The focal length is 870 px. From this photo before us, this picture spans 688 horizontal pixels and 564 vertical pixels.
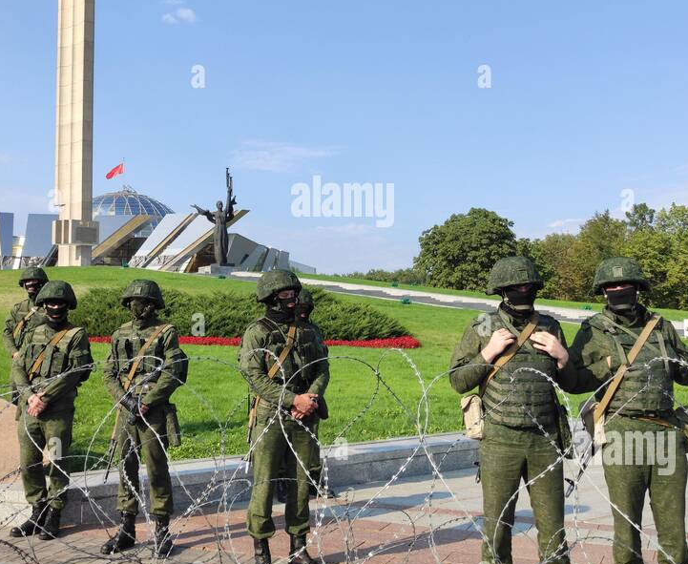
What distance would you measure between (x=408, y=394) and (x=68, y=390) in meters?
9.98

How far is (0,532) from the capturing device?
25.9ft

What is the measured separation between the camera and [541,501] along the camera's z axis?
5.23 m

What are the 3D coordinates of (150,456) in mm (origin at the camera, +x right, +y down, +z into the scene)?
(-1578, 1420, 7152)

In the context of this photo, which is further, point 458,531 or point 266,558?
point 458,531

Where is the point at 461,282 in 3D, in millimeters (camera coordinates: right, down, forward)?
(10212, -20, 75768)

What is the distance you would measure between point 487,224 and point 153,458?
70.1 metres

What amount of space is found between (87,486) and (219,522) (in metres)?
1.27

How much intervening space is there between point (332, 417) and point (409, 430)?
124 centimetres

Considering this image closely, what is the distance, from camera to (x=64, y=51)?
150 ft

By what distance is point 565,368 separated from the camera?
5306 millimetres

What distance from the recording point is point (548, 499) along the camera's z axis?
205 inches

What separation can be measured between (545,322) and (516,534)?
3186 millimetres

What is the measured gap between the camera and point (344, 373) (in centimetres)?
1932

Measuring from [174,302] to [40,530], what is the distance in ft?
54.4

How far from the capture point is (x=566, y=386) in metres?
5.33

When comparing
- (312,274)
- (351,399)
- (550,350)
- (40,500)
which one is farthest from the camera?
(312,274)

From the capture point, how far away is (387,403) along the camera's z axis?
15674 mm

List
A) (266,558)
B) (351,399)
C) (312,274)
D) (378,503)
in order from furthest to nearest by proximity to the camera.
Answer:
(312,274)
(351,399)
(378,503)
(266,558)

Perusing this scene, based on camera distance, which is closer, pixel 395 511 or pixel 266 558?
pixel 266 558

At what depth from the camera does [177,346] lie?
7347mm

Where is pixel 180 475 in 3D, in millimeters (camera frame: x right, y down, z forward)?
(-1667, 1976, 8977)

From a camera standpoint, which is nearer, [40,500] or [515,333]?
[515,333]
